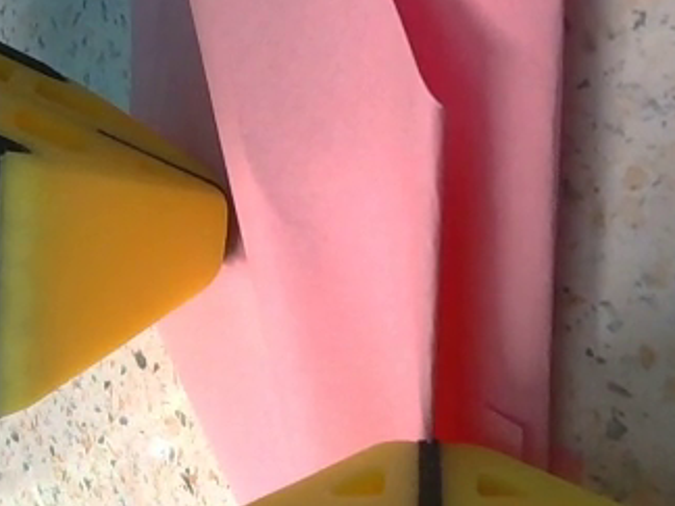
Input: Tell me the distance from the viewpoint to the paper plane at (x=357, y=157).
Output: 10.3 centimetres.
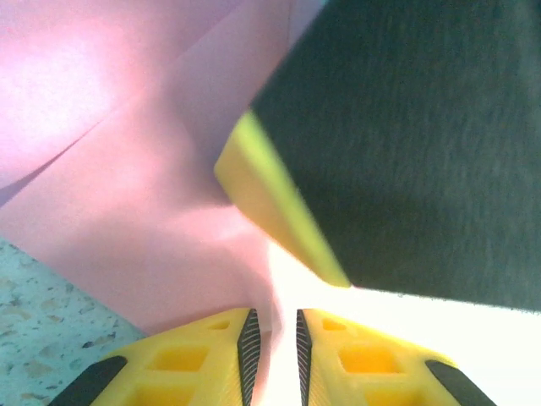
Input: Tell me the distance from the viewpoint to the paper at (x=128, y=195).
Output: 7.6 centimetres.
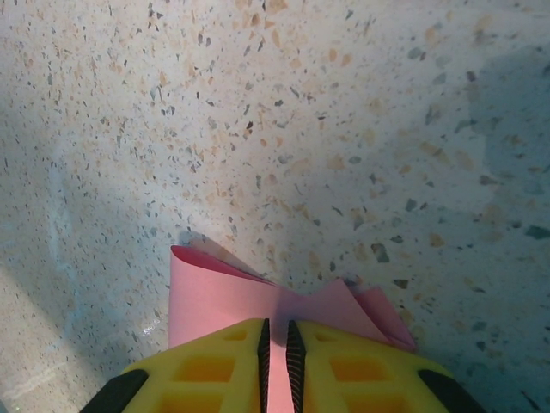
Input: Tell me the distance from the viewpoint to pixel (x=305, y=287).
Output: 8.8 centimetres.
